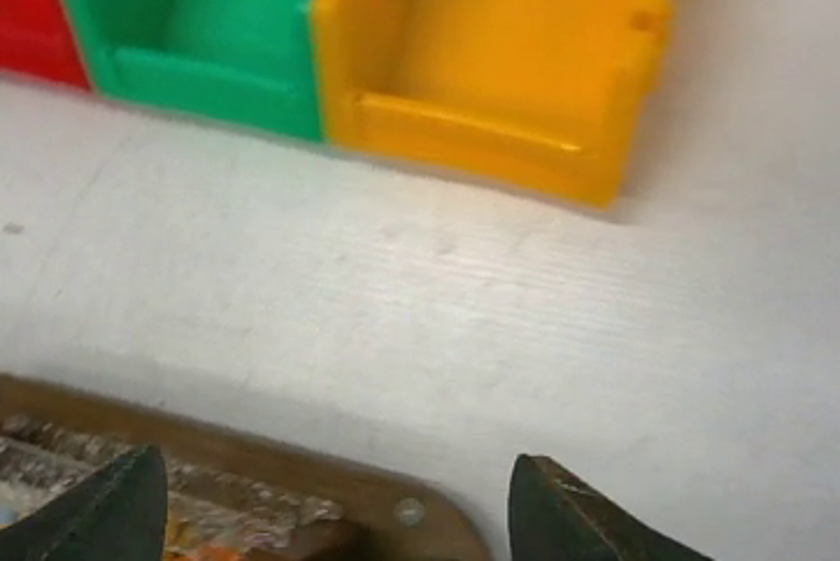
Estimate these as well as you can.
The yellow bin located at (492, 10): how far in front of the fingers, along the direction the hand points (m)?
0.284 meters
Please say whether the yellow bin lies to the right of the robot's hand.
yes
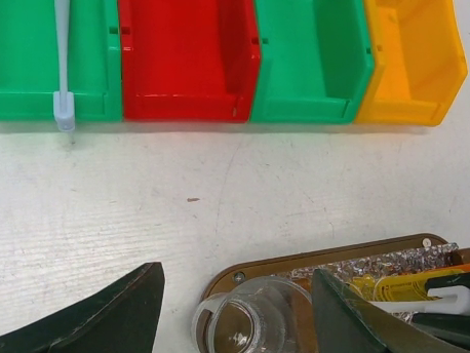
The slim white plastic toothbrush located at (63, 97): how far in front of the fingers, along the direction the hand points (m)?
0.205 meters
Please say whether the slim white plastic toothbrush located at (63, 97) lies to the right of the robot's hand.
no
